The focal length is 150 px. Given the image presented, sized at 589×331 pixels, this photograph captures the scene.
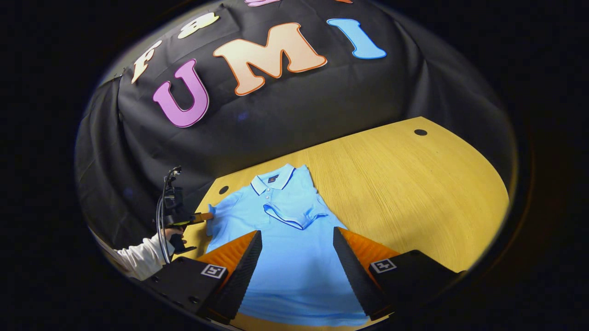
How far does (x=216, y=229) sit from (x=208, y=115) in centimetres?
48.1

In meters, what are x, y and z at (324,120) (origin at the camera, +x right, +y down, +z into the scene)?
(0.116, -0.217, 0.537)

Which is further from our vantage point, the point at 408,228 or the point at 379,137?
the point at 379,137

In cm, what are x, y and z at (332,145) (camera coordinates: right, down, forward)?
(13.9, -10.2, 53.6)

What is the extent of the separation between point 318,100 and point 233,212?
532 mm

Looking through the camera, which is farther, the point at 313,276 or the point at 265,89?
the point at 265,89

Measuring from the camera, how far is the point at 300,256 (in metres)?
0.223

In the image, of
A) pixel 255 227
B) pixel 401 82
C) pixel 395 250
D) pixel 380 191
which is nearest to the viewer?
pixel 395 250

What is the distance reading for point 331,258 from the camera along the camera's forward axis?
0.200m

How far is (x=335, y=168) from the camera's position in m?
0.413

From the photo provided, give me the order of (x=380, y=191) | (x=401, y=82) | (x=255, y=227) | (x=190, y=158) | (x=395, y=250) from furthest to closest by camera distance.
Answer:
(x=190, y=158) → (x=401, y=82) → (x=255, y=227) → (x=380, y=191) → (x=395, y=250)

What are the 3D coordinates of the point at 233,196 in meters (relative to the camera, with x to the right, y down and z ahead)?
(-0.230, 0.113, 0.510)

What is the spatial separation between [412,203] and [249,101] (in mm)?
598

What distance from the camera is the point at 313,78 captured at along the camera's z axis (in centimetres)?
43.5

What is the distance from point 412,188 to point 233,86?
64.7cm

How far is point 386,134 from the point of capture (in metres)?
0.454

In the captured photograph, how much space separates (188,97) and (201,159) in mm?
339

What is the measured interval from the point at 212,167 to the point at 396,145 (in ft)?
2.539

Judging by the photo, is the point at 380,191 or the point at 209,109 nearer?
the point at 380,191

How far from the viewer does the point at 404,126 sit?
448 millimetres

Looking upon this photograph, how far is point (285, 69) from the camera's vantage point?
0.410 metres

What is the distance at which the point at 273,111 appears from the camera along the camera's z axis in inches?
20.02

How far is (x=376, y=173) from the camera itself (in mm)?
329
